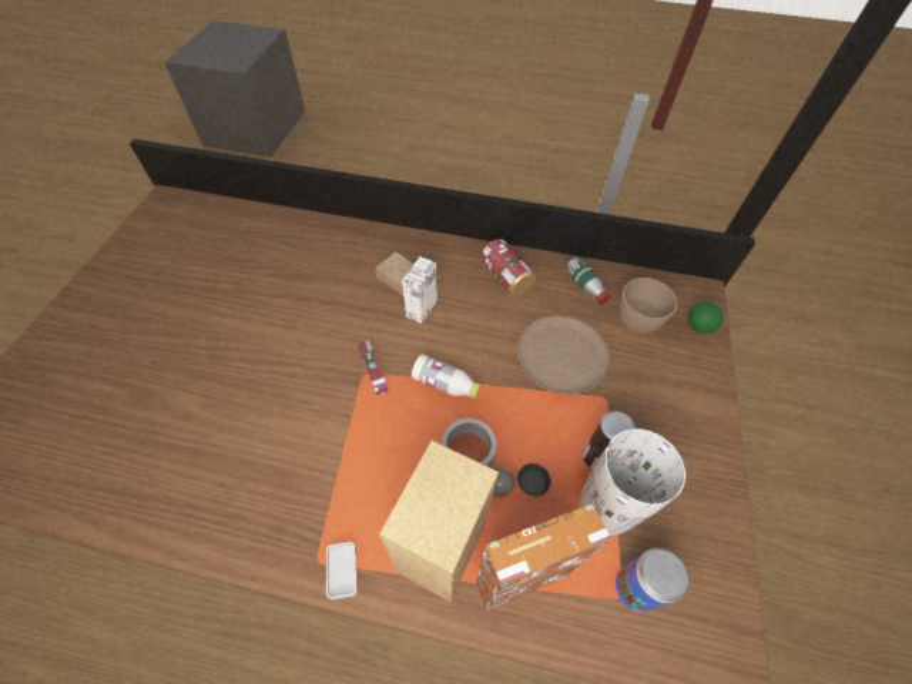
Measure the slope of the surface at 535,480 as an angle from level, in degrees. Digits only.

1

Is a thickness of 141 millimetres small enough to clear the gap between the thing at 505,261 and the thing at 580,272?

no

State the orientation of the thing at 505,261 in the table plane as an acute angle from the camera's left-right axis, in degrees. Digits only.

60

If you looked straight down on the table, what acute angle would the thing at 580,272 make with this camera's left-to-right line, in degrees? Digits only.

63

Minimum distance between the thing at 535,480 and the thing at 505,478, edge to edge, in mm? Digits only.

8

